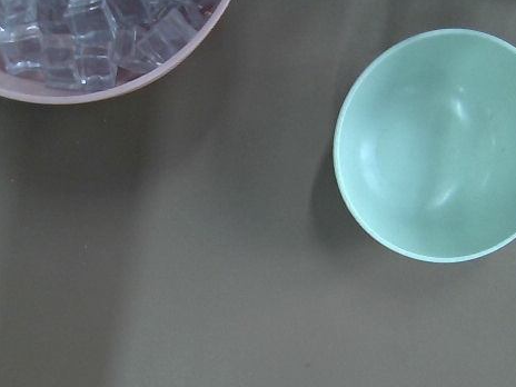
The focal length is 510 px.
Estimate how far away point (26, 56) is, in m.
0.30
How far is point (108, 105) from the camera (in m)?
0.35
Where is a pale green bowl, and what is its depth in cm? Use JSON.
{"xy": [448, 139], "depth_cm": 34.7}
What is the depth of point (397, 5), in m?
0.34
